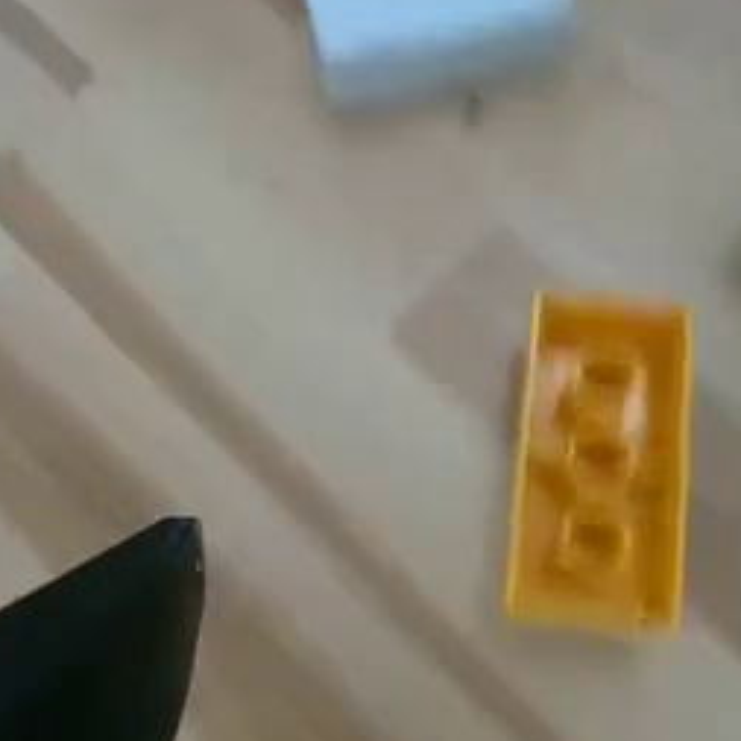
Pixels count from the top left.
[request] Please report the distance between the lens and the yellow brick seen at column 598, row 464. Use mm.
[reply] 186 mm.
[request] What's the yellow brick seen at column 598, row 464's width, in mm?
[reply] Approximately 33 mm.
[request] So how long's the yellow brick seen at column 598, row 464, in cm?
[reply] I make the yellow brick seen at column 598, row 464 about 6.4 cm.
